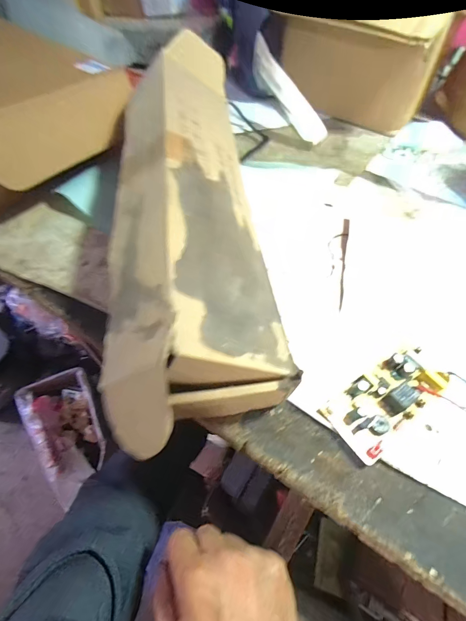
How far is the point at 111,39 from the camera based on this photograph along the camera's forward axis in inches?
21.18

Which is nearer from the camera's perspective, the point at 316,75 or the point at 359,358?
the point at 359,358

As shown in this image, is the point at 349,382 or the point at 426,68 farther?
the point at 426,68

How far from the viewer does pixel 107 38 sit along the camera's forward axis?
0.53 metres

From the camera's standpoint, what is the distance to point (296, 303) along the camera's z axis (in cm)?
29.2

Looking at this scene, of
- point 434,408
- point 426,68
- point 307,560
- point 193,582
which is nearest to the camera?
point 193,582

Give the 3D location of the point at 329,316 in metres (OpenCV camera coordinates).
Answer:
(0.091, 0.005, 0.289)

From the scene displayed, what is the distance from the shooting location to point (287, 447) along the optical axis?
229mm

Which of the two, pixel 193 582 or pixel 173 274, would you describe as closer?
pixel 173 274

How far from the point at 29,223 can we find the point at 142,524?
0.36 m

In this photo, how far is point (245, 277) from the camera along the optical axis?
0.755 feet

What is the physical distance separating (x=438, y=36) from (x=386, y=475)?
0.47 m

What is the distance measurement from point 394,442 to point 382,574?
18.0cm

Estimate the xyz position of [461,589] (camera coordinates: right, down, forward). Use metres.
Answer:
(0.140, 0.171, 0.188)

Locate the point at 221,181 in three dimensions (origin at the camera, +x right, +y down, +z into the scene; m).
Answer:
(-0.010, -0.115, 0.271)

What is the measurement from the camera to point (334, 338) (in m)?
0.28

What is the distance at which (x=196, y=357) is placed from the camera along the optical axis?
0.16m

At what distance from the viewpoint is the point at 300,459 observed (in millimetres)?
225

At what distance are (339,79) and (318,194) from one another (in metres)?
0.23

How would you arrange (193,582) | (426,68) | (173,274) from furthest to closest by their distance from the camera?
(426,68)
(193,582)
(173,274)

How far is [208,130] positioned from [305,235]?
0.496 ft

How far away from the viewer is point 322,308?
0.965 feet

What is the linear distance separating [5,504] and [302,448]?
1.06m
